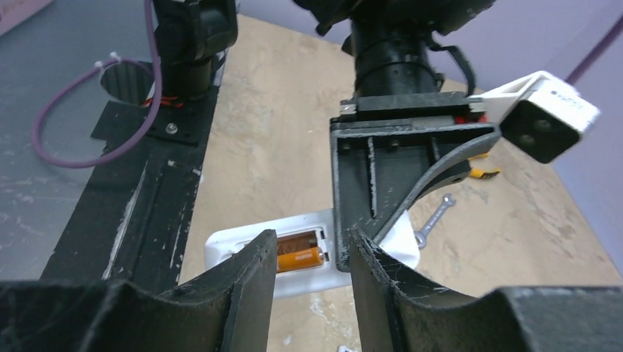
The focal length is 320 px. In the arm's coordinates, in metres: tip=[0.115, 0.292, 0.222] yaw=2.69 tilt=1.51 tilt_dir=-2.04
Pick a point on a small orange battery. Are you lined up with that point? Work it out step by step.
Small orange battery: at (308, 258)
Spot straight below the gripper: (285, 279)
Error right in the picture ≈ 0.010 m
Error up in the picture ≈ 0.009 m
Picture right, in the arm's axes = (cos(yaw), sin(yaw)) = (cos(2.69), sin(2.69)) = (-0.900, 0.436)
Picture up, in the arm's axes = (-sin(yaw), cos(yaw)) = (-0.436, -0.900)
Move = error right × picture right + error up × picture up = 0.010 × (-0.900, 0.436) + 0.009 × (-0.436, -0.900) = (-0.013, -0.004) m
Goal = tip + move = (0.115, 0.292) + (-0.013, -0.004) = (0.102, 0.288) m
Length of the move = √((-0.013)² + (-0.004)²) = 0.014 m
Lined up (within 0.02 m)? 0.014 < 0.02, so yes
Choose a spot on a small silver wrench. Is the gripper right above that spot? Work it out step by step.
Small silver wrench: at (448, 202)
Spot straight below the gripper: (285, 279)
Error right in the picture ≈ 0.286 m
Error up in the picture ≈ 0.219 m
Picture right, in the arm's axes = (cos(yaw), sin(yaw)) = (cos(2.69), sin(2.69)) = (-0.900, 0.436)
Picture up, in the arm's axes = (-sin(yaw), cos(yaw)) = (-0.436, -0.900)
Move = error right × picture right + error up × picture up = 0.286 × (-0.900, 0.436) + 0.219 × (-0.436, -0.900) = (-0.353, -0.072) m
Goal = tip + move = (0.115, 0.292) + (-0.353, -0.072) = (-0.238, 0.220) m
Length of the move = √((-0.353)² + (-0.072)²) = 0.360 m
Lined up (within 0.02 m)? 0.360 ≥ 0.02, so no
